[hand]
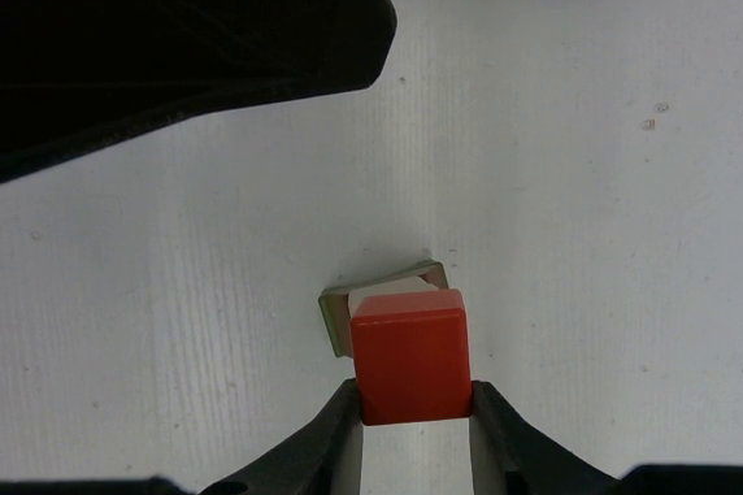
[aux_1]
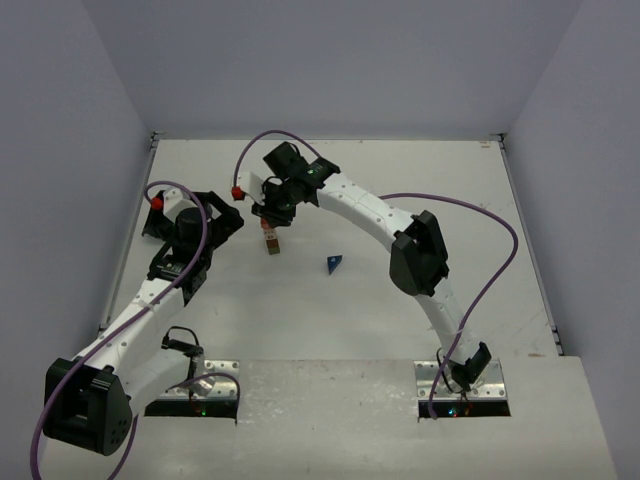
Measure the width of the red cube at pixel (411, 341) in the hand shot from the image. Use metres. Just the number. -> 0.030
